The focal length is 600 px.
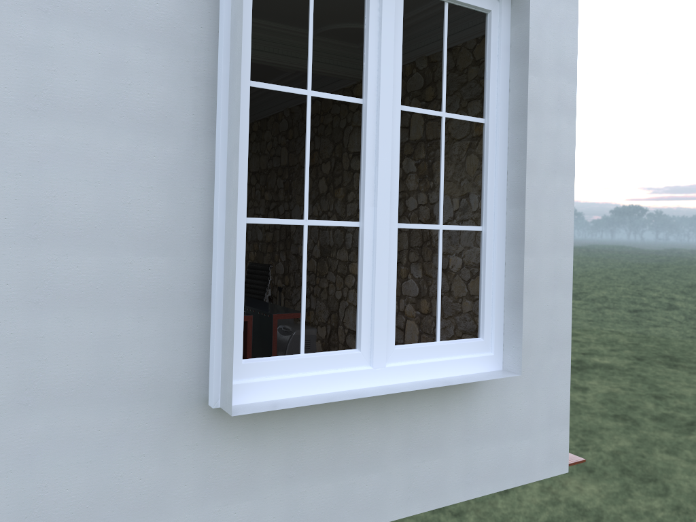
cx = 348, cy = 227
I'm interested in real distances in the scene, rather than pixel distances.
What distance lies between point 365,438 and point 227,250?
1172 millimetres

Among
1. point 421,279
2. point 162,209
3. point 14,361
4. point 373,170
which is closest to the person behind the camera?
point 14,361

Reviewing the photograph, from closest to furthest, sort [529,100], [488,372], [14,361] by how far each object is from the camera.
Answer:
[14,361], [488,372], [529,100]

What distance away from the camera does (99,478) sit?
221 centimetres

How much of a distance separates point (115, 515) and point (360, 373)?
3.58ft

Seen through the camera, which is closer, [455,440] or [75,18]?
[75,18]

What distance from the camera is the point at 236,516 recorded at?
8.16 ft

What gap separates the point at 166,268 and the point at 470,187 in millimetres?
2568

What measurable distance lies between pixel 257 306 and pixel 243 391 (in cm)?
269

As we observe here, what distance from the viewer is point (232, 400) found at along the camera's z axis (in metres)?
2.33

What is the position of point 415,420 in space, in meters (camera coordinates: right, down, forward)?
(0.33, 0.95, 2.96)

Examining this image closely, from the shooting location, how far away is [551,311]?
11.4 feet

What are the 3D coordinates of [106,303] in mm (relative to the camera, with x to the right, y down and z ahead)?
(-891, 281, 2219)

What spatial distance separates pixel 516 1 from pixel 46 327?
2619mm

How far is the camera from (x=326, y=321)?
606 cm

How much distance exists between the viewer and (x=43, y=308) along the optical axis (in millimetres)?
2113

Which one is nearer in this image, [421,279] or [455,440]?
[455,440]

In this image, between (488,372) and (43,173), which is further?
(488,372)

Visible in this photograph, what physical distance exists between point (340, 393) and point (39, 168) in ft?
4.77

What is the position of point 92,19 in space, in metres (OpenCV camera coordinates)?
(-0.93, -0.76, 2.19)

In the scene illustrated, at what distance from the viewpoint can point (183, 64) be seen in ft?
7.74

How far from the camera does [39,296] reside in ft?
6.90

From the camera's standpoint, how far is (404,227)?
110 inches
